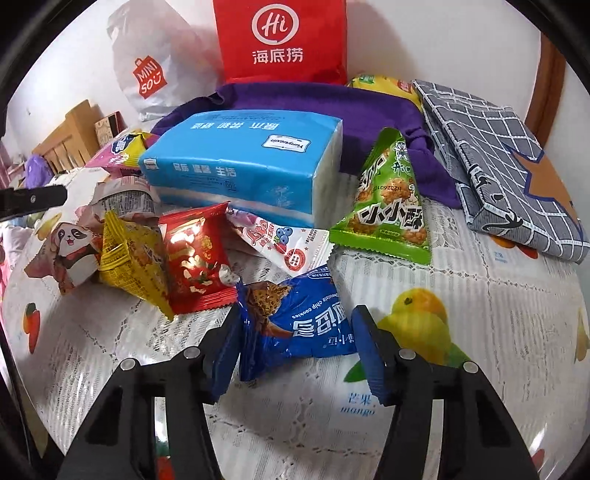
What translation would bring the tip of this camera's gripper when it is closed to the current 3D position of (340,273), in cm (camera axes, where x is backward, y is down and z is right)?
(-1.2, -2.2, 2.4)

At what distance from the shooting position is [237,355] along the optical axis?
9.2 centimetres

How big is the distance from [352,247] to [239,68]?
407 mm

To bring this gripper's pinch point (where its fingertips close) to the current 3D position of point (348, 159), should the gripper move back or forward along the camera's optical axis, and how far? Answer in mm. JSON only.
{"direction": "forward", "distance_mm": 61}

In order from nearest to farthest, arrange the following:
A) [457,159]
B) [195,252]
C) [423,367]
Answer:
1. [423,367]
2. [195,252]
3. [457,159]

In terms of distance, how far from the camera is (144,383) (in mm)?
56

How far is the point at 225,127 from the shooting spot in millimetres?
146

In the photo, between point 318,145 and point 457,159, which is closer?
point 318,145

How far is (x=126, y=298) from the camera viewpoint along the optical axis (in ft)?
0.414

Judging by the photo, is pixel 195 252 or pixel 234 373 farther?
pixel 195 252

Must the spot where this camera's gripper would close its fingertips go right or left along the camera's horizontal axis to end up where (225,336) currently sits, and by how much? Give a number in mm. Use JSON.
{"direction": "left", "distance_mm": 31}

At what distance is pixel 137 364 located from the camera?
0.197 feet

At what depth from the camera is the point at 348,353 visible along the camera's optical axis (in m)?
0.104

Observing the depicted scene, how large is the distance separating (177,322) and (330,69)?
397 millimetres

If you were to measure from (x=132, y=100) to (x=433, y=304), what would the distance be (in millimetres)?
644

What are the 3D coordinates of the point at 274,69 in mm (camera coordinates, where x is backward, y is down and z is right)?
(-303, -319, -44)

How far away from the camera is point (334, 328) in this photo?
0.357ft

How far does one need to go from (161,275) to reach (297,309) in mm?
85

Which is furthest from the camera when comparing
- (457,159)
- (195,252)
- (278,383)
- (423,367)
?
(457,159)

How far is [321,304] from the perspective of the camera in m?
0.115

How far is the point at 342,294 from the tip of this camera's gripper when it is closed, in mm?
27

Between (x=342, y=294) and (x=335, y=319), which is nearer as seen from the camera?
(x=335, y=319)

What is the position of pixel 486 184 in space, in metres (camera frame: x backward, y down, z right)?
(-0.137, -0.056, 0.157)

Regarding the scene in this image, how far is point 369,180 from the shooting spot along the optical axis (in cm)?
14.3

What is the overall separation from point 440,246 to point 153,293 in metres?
0.198

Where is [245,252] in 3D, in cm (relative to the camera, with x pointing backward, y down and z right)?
(-15.1, 0.1, -3.7)

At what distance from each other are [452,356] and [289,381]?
97mm
